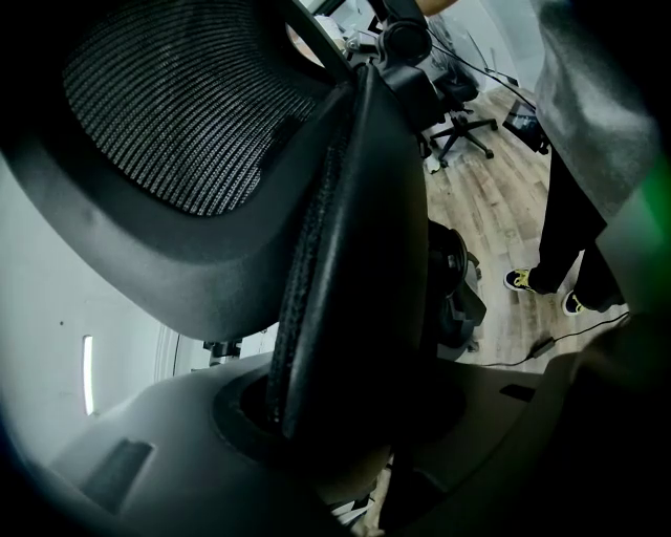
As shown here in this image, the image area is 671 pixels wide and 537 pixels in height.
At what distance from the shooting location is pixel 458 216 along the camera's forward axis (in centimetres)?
89.7

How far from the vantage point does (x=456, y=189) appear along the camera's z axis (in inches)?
37.22
